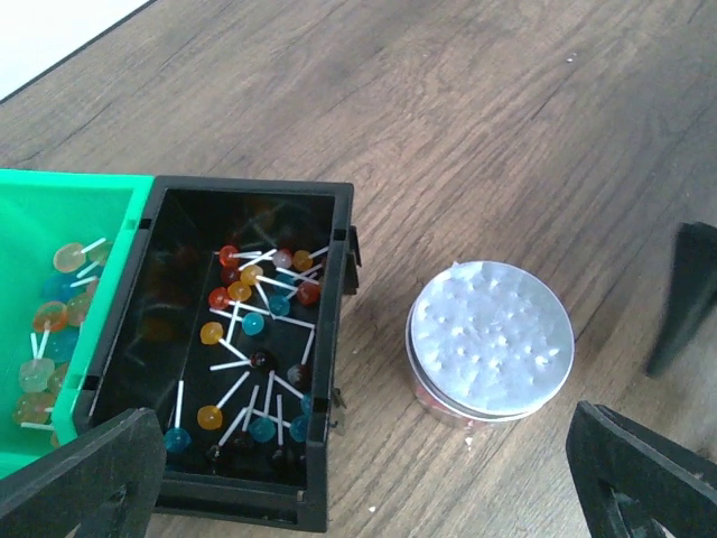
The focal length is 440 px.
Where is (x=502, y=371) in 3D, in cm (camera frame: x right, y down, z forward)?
(6.8, 4.8, 21.3)

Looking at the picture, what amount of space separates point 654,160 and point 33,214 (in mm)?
455

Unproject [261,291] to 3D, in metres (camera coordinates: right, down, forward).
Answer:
(-0.069, 0.013, 0.300)

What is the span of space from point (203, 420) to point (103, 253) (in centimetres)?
14.8

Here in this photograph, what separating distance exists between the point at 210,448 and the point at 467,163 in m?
0.27

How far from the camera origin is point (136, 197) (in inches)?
10.04

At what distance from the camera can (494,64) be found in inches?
15.49

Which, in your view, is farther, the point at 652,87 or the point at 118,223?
the point at 652,87

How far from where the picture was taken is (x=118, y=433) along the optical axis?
80mm

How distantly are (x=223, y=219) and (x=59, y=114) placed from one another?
0.25m

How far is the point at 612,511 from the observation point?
0.08m

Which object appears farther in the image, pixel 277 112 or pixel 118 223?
pixel 277 112

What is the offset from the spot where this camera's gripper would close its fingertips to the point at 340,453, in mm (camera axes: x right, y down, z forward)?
(-14, 74, 169)

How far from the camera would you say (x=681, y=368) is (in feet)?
0.89

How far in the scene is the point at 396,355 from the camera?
0.940 ft

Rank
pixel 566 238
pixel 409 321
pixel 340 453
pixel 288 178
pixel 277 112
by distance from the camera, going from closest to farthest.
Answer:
1. pixel 409 321
2. pixel 340 453
3. pixel 566 238
4. pixel 288 178
5. pixel 277 112

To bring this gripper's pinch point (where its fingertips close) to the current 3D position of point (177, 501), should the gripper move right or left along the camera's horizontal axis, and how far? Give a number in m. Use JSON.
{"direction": "left", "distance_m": 0.095}

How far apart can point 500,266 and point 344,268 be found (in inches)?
3.33

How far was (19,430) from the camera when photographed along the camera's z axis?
0.891 feet

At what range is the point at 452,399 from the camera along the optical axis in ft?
0.68

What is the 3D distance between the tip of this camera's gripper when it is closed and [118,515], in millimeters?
50

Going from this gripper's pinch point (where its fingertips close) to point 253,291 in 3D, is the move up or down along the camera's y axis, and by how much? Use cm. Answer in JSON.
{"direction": "up", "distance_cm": 2.2}

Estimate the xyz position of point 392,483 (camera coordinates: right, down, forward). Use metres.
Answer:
(0.017, 0.123, 0.254)

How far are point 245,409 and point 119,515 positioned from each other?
0.17m

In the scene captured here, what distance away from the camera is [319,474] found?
19.9cm

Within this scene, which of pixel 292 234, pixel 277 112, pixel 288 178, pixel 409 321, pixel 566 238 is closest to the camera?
pixel 409 321

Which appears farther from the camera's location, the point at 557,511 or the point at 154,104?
the point at 154,104
